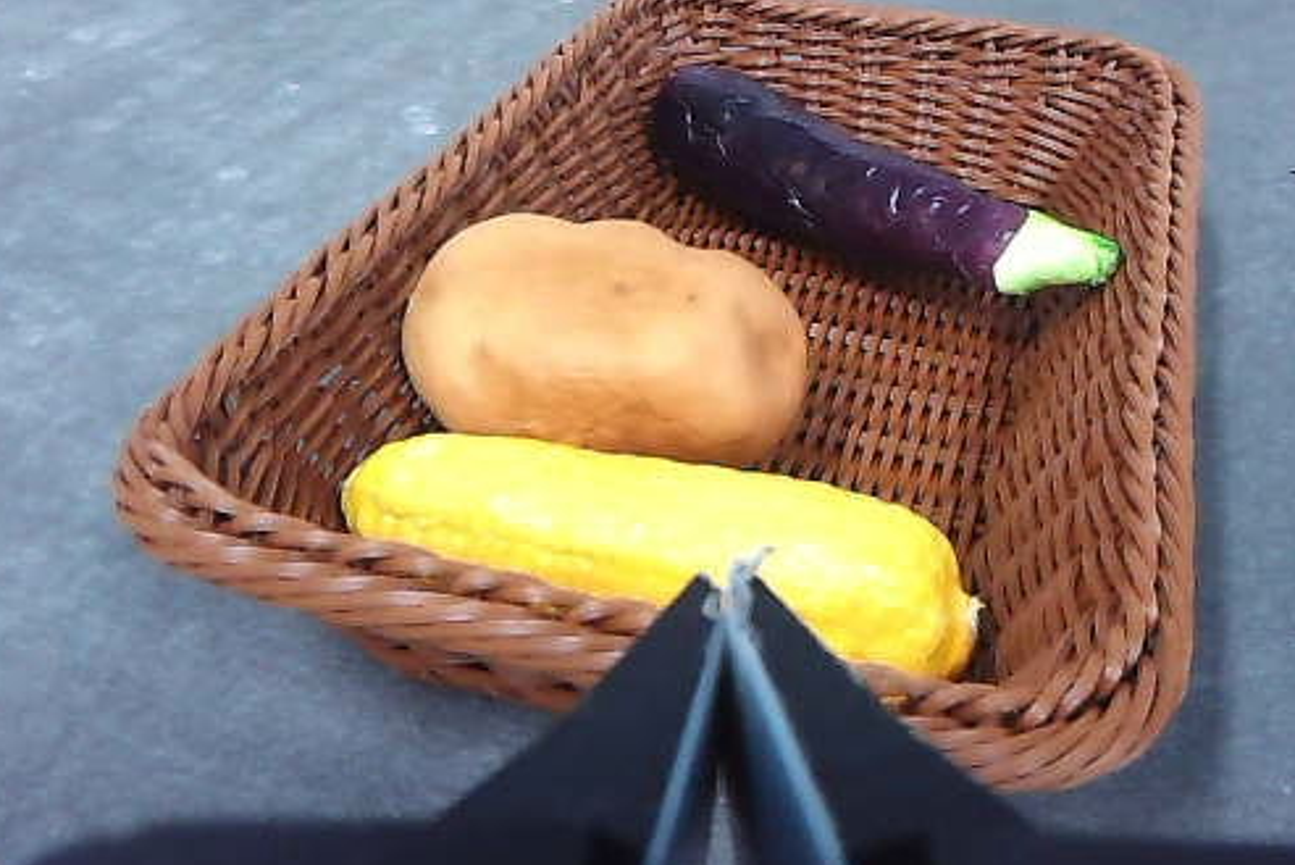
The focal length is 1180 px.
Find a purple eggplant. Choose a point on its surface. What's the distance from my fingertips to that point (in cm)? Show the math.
Where the fingertips would meet: at (739, 601), depth: about 13.4 cm
Purple eggplant: at (839, 185), depth: about 33.9 cm
Forward = object depth - fingertip depth = 33.9 - 13.4 = 20.5 cm
Right of the fingertips: about 2.8 cm
Down from the fingertips: about -8.0 cm
Total distance = sqrt(forward^2 + right^2 + down^2) = sqrt(20.5^2 + 2.8^2 + (-8.0)^2) = 22.2 cm
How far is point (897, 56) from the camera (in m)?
0.40
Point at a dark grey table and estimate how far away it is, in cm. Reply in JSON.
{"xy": [116, 140], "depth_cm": 43.5}
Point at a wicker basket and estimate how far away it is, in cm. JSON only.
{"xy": [1115, 403], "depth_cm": 24.6}
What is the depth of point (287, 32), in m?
0.52
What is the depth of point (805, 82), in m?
0.41
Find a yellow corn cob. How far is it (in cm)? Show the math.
Location: (668, 535)
Edge pixels: (373, 454), (979, 607)
Size in the image = sqrt((979 - 373)^2 + (607 - 454)^2) = 625 px
Actual size: about 12.5 cm
Depth = focal length * actual size / size in the image = 1180 * 12.5 / 625 = 23.6 cm
